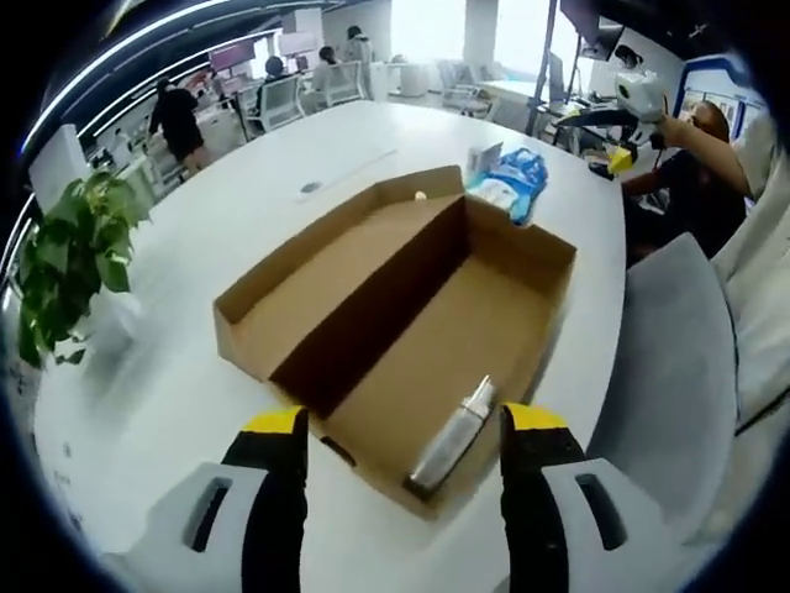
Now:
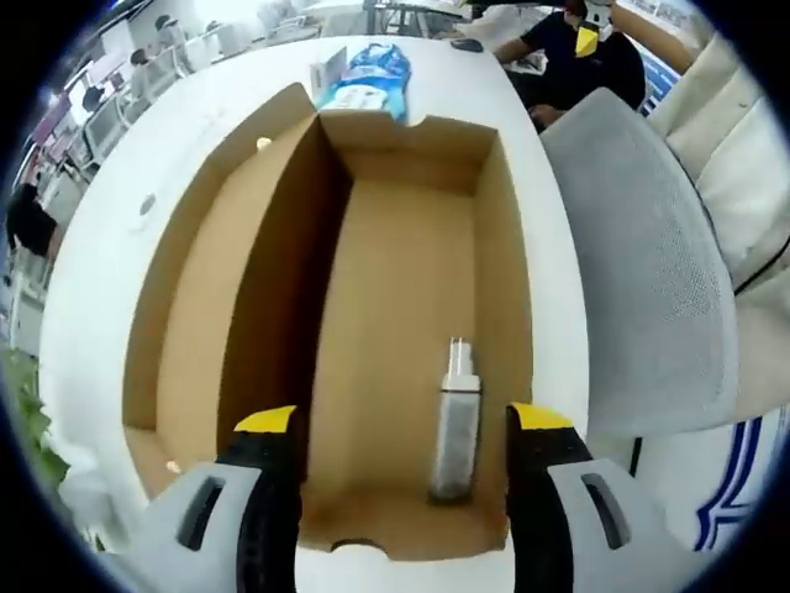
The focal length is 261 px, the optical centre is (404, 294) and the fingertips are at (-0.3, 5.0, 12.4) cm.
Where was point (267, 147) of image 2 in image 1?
[421, 200]
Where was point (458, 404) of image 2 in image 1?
[466, 420]
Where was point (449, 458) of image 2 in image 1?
[437, 454]
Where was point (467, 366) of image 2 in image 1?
[486, 399]
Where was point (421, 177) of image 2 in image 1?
[516, 267]
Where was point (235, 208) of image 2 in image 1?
[379, 228]
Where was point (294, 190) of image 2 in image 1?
[425, 243]
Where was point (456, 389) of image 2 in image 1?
[470, 409]
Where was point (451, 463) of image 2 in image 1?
[435, 458]
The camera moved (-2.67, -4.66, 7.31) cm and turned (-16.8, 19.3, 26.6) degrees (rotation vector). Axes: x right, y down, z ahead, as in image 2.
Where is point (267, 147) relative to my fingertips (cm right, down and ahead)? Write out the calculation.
Same point in image 1: (421, 200)
Lens distortion: too large to triangulate
Estimated depth ≈ 19.5 cm
Right of the camera ≈ -13.1 cm
Down from the camera ≈ -14.0 cm
From the fingertips = (right, down, depth) - fingertips = (-13.1, -14.0, 19.5) - (-0.3, 5.0, 12.4) = (-12.8, -19.0, 7.1) cm
Between the fingers? no
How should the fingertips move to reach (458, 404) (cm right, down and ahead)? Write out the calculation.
Same point in image 1: (466, 420)
Lens distortion: small
Corrected for the turn = (466, 420) rotated by (16.8, -19.3, -26.6) degrees = (405, 317)
Shift in y = 317 - 404 = -87 px
Pixels from centre = 317 - 294 = 23 px
Depth = (focal length * move down - pixels from centre * move ahead) / shift = (261 * (-4.66) - 23 * 7.31) / (-87) = (-1216.26 - 168.13) / (-87) = -1384.39 / (-87) = 15.9 cm
Right of the camera ≈ 3.6 cm
Down from the camera ≈ 7.3 cm
From the fingertips = (right, down, depth) - fingertips = (3.6, 7.3, 15.9) - (-0.3, 5.0, 12.4) = (3.9, 2.3, 3.5) cm
Between the fingers? no
